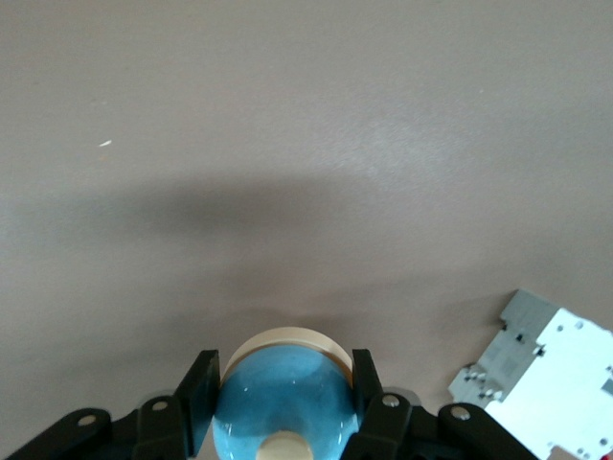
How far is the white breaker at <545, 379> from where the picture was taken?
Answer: 182mm
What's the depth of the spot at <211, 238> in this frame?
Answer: 205mm
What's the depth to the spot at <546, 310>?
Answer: 185mm
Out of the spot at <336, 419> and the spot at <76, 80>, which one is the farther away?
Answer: The spot at <76, 80>
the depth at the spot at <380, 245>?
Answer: 207mm
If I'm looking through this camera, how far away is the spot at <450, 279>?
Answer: 210mm
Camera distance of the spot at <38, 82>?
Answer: 193mm
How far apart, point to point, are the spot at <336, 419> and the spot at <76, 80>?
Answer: 208mm
